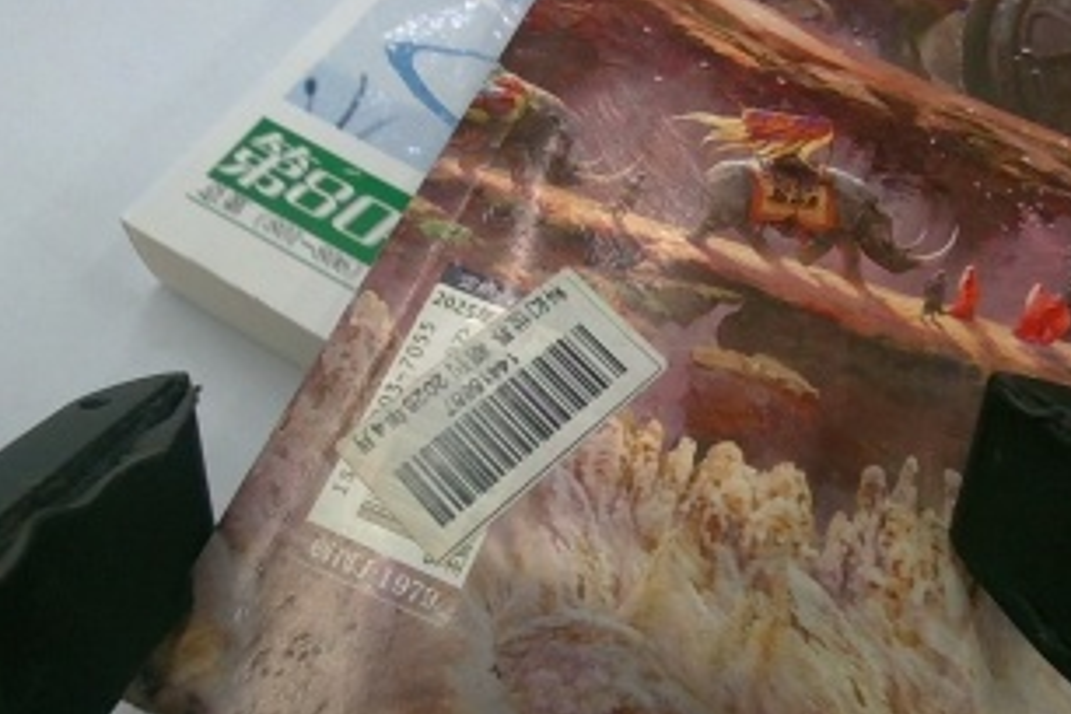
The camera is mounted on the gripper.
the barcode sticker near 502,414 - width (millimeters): 18
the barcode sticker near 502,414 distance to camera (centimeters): 8.9
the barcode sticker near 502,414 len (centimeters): 3.7
